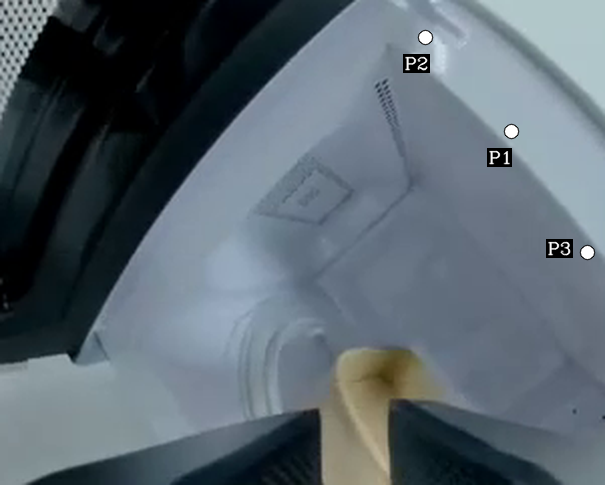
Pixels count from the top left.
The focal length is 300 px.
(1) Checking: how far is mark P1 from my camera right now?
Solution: ~3.5 inches
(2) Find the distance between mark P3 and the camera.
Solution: ~3.3 inches
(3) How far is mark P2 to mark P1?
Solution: ~2.0 inches
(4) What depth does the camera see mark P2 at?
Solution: ~4.0 inches
